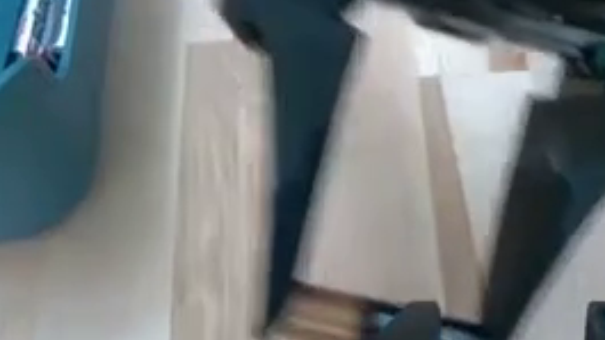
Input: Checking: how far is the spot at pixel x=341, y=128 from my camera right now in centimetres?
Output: 28.2 centimetres.
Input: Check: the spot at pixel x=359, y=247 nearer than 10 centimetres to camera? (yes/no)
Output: No.
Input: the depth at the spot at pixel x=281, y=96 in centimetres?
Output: 15.9 centimetres.
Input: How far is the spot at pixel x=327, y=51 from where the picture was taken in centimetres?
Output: 15.4 centimetres.
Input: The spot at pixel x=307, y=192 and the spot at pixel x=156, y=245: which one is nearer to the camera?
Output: The spot at pixel x=307, y=192.
